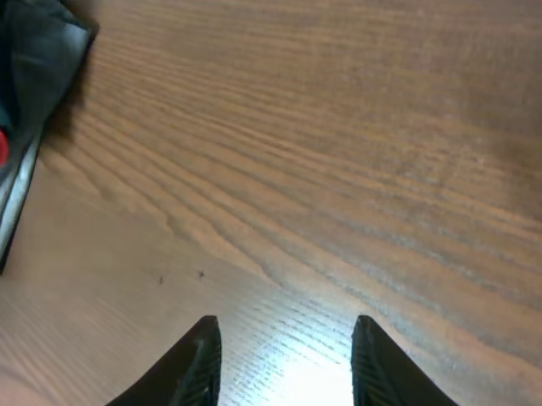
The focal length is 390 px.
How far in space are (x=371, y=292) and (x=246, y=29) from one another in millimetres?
208

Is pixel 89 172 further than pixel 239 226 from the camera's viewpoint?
Yes

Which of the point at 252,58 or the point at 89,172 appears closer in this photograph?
the point at 252,58

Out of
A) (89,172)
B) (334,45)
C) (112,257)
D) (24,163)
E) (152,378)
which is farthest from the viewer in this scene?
(24,163)

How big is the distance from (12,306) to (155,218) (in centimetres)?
19.8

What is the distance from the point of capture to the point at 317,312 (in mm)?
240

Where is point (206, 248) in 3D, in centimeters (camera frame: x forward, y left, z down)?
(28.6, 4.7, 3.3)

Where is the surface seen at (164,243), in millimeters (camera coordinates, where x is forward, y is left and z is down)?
(305, 82, 31)

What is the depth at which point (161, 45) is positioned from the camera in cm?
33.3

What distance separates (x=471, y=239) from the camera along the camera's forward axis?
20.3 centimetres

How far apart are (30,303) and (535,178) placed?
419mm

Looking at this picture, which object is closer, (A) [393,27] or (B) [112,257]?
(A) [393,27]

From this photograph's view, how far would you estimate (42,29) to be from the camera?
0.36 meters

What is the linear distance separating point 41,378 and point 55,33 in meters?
0.32

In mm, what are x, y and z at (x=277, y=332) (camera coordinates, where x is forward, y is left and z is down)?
(251, -4, 83)

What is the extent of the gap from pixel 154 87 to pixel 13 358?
290mm

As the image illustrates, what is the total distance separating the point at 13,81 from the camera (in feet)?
1.19

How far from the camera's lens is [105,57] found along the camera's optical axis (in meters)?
0.37

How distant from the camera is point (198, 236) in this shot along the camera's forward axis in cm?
29.0

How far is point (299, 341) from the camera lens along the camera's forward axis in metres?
0.24

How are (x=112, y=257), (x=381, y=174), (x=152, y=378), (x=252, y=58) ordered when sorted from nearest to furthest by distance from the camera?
(x=152, y=378), (x=381, y=174), (x=252, y=58), (x=112, y=257)

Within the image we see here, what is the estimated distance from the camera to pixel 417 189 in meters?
0.22

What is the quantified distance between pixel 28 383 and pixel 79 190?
184mm
